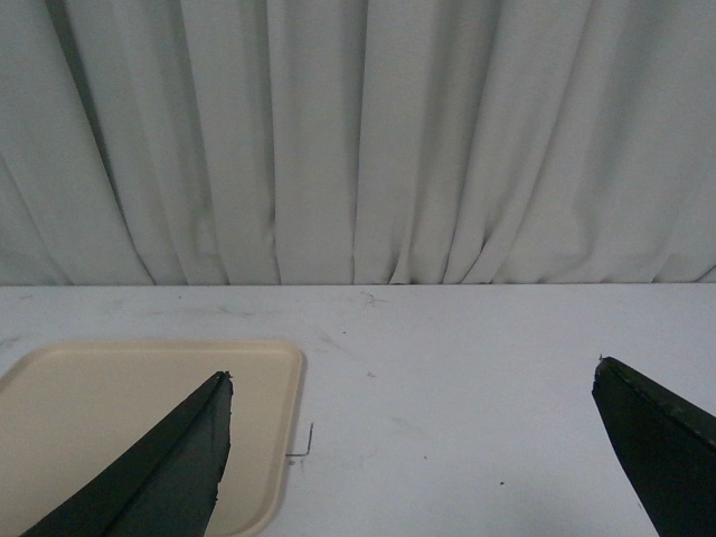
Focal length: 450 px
At what distance from the camera does the spot at <467, 515> appear?
1) 234mm
2) 340mm
=> 2)
Judge whether the plate at pixel <135, 404> lies more than 790mm away from the camera.
1) No
2) Yes
=> 1)
So which is further, the spot at <484, 71> or the spot at <333, 473>?
1) the spot at <333, 473>
2) the spot at <484, 71>
=> 2)
Let me know the depth of the spot at <627, 149>.
1) 273mm
2) 496mm
=> 2)
How far off is the spot at <450, 359> from whoever took this picture?
1) 491mm
2) 234mm
=> 1)
camera to the spot at <25, 358> distance pls
1) 241mm
2) 946mm
3) 1874mm
4) 478mm
=> 4)
